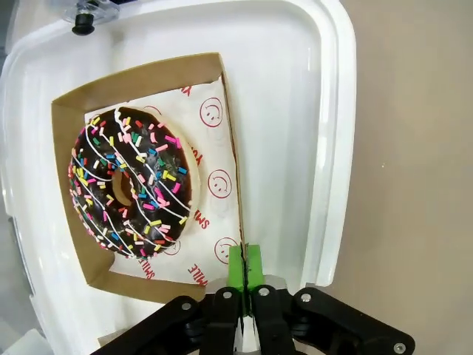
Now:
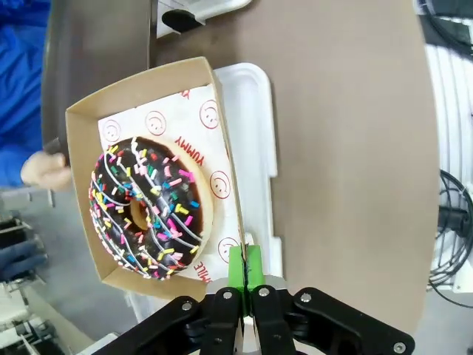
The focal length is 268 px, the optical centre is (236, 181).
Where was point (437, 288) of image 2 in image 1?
out of view
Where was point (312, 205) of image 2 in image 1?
hidden
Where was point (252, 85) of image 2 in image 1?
[293, 41]
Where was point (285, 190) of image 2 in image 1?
hidden
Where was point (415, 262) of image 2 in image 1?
out of view
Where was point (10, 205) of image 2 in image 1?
out of view
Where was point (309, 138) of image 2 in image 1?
[408, 200]
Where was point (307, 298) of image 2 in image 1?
on the gripper
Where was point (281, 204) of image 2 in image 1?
hidden
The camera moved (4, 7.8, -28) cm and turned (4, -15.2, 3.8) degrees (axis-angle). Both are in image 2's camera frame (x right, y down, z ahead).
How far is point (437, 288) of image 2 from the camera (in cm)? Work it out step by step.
Same point in image 1: out of view, so can't triangulate
Depth ≈ 43.6 cm
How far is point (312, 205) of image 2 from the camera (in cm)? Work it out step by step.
Same point in image 1: hidden, so can't triangulate
Depth ≈ 41.0 cm
